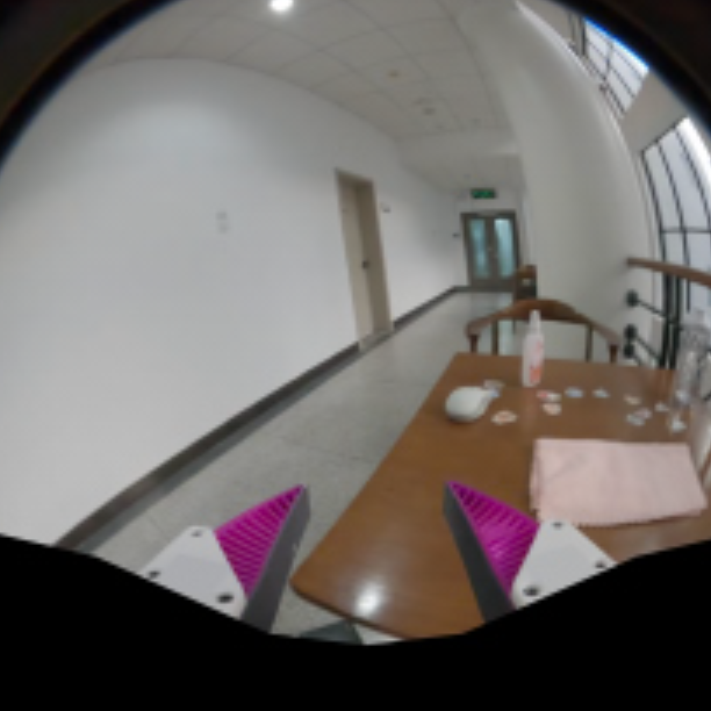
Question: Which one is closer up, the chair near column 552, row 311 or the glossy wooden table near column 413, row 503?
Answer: glossy wooden table

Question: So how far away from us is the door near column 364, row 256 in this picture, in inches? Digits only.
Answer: 153.7

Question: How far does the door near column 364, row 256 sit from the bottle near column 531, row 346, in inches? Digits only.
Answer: 143.2

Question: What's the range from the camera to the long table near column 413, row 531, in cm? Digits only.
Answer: 28.1

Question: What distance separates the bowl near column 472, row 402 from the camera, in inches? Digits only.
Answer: 18.4

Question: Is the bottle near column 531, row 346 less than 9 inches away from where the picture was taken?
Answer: Nope.

